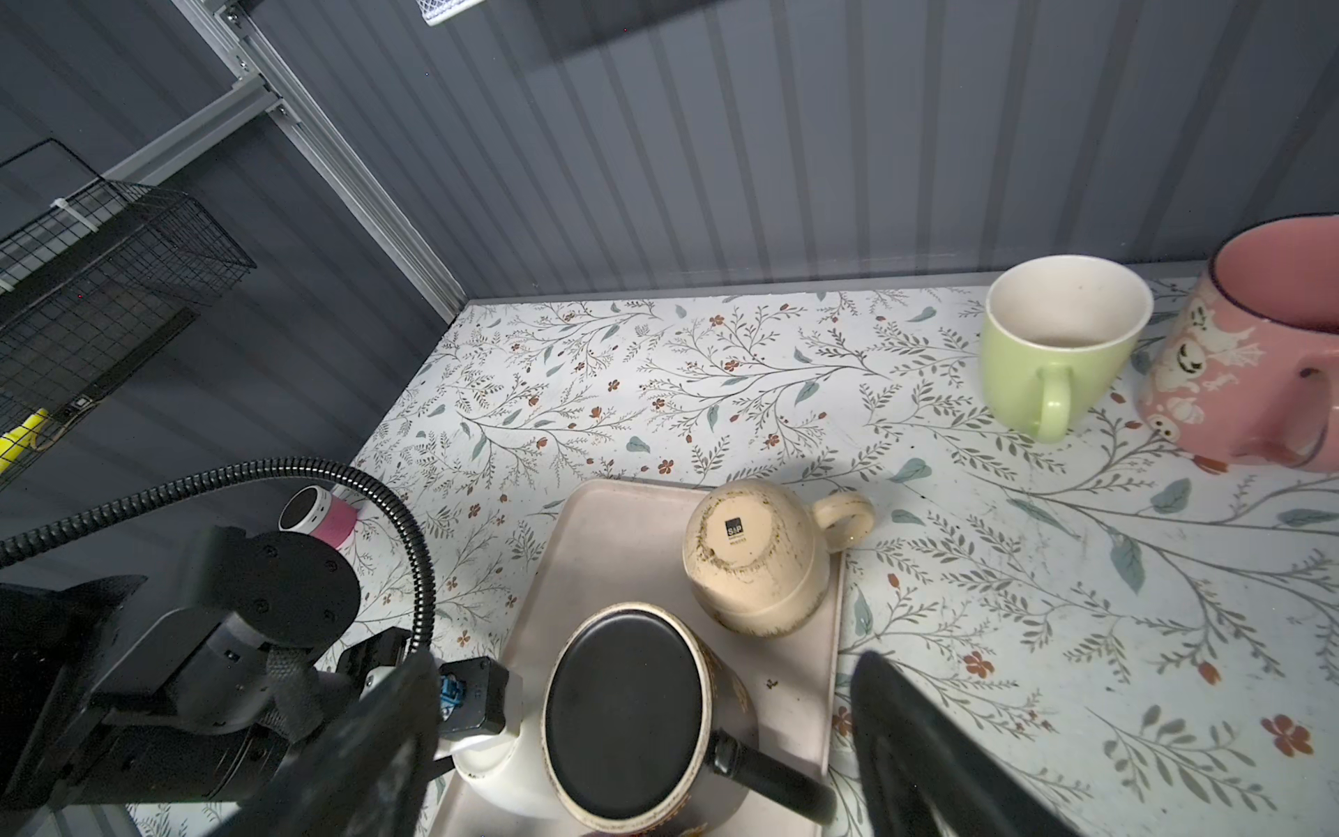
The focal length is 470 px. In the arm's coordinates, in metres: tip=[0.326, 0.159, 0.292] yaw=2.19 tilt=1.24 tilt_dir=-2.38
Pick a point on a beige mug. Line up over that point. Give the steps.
Beige mug: pixel (760, 542)
Spot straight below the gripper: (794, 796)
Error right in the picture: about 0.004 m
Error up in the picture: about 0.118 m
Picture right, in the arm's axes = (cos(yaw), sin(yaw)) = (cos(2.19), sin(2.19)) = (-0.580, 0.814)
Picture up, in the arm's axes = (-sin(yaw), cos(yaw)) = (-0.814, -0.580)
Move = error right * picture right + error up * picture up = 0.004 * (-0.580, 0.814) + 0.118 * (-0.814, -0.580) = (-0.098, -0.065) m
New position = tip + move = (0.326, 0.159) + (-0.098, -0.065) = (0.228, 0.094) m
Distance to move = sqrt((-0.098)^2 + (-0.065)^2) = 0.118 m
Already lined up (within 0.02 m)? 0.118 >= 0.02, so no
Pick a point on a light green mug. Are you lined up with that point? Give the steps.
Light green mug: pixel (1067, 306)
Spot straight below the gripper: (794, 796)
Error right in the picture: about 0.242 m
Error up in the picture: about 0.255 m
Picture right, in the arm's axes = (cos(yaw), sin(yaw)) = (cos(2.19), sin(2.19)) = (-0.580, 0.814)
Picture up, in the arm's axes = (-sin(yaw), cos(yaw)) = (-0.814, -0.580)
Move = error right * picture right + error up * picture up = 0.242 * (-0.580, 0.814) + 0.255 * (-0.814, -0.580) = (-0.348, 0.049) m
New position = tip + move = (0.326, 0.159) + (-0.348, 0.049) = (-0.022, 0.208) m
Distance to move = sqrt((-0.348)^2 + 0.049^2) = 0.351 m
Lined up (within 0.02 m)? 0.351 >= 0.02, so no
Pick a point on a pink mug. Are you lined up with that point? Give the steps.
Pink mug: pixel (1201, 390)
Spot straight below the gripper: (794, 796)
Error right in the picture: about 0.275 m
Error up in the picture: about 0.177 m
Picture right, in the arm's axes = (cos(yaw), sin(yaw)) = (cos(2.19), sin(2.19)) = (-0.580, 0.814)
Picture up, in the arm's axes = (-sin(yaw), cos(yaw)) = (-0.814, -0.580)
Move = error right * picture right + error up * picture up = 0.275 * (-0.580, 0.814) + 0.177 * (-0.814, -0.580) = (-0.304, 0.121) m
New position = tip + move = (0.326, 0.159) + (-0.304, 0.121) = (0.022, 0.280) m
Distance to move = sqrt((-0.304)^2 + 0.121^2) = 0.327 m
Lined up (within 0.02 m)? 0.327 >= 0.02, so no
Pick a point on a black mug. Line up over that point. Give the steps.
Black mug: pixel (648, 725)
Spot straight below the gripper: (794, 796)
Error right in the picture: about -0.064 m
Error up in the picture: about 0.026 m
Picture right, in the arm's axes = (cos(yaw), sin(yaw)) = (cos(2.19), sin(2.19)) = (-0.580, 0.814)
Picture up, in the arm's axes = (-sin(yaw), cos(yaw)) = (-0.814, -0.580)
Move = error right * picture right + error up * picture up = -0.064 * (-0.580, 0.814) + 0.026 * (-0.814, -0.580) = (0.016, -0.067) m
New position = tip + move = (0.326, 0.159) + (0.016, -0.067) = (0.342, 0.092) m
Distance to move = sqrt(0.016^2 + (-0.067)^2) = 0.069 m
Already lined up (within 0.02 m)? 0.069 >= 0.02, so no
